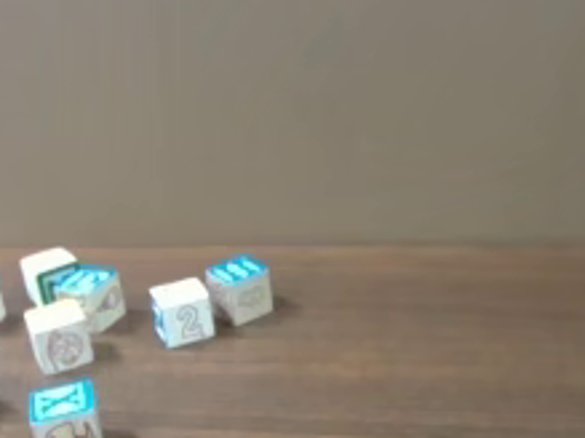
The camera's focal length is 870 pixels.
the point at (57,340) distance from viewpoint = 51.0 cm
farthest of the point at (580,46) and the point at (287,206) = the point at (287,206)
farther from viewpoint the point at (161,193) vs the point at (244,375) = the point at (161,193)
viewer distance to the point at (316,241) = 65.8 cm
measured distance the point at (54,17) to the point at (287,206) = 21.0 cm
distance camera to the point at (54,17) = 62.8 cm
